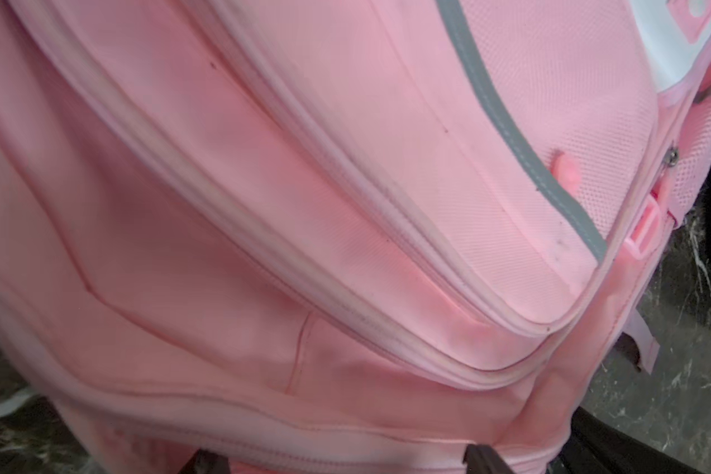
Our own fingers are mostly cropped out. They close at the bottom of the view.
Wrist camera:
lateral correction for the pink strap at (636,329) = Right
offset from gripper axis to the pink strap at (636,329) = Right by 225 mm and down by 93 mm
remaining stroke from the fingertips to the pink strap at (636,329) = 170 mm
